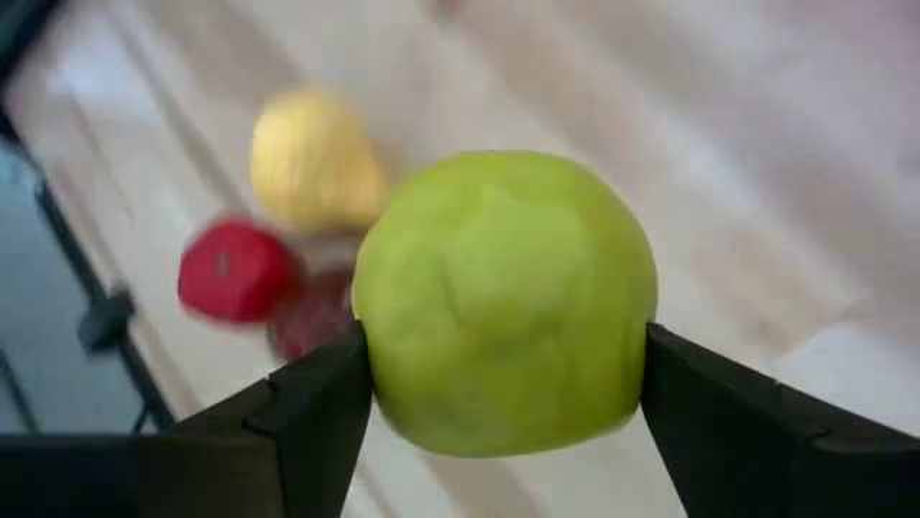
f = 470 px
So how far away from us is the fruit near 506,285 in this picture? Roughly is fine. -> Looks like 8 cm.
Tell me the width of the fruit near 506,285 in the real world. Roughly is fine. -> The fruit near 506,285: about 6 cm.
